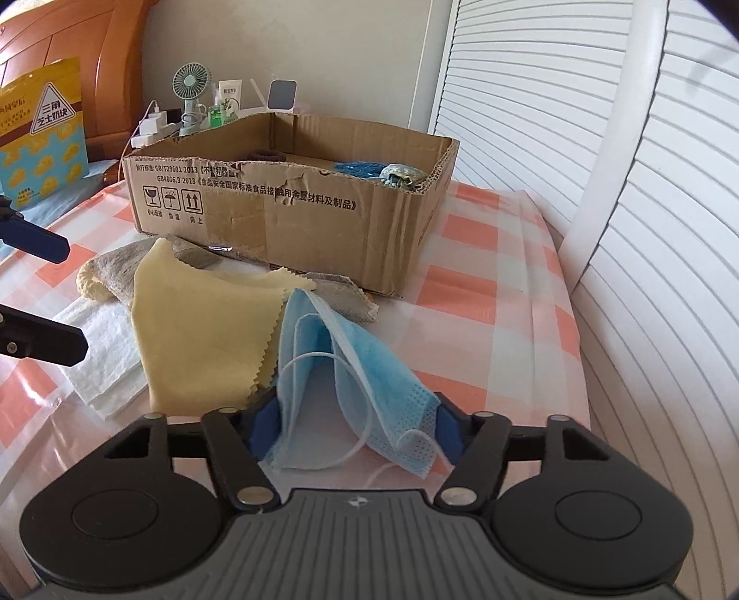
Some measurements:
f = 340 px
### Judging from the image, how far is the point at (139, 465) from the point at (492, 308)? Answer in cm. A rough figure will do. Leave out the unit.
23

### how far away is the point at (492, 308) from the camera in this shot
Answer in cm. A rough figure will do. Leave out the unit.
23

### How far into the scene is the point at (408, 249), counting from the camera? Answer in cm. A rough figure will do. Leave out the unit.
20

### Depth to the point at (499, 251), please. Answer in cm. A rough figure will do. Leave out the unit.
30

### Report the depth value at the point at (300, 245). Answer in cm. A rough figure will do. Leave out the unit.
22

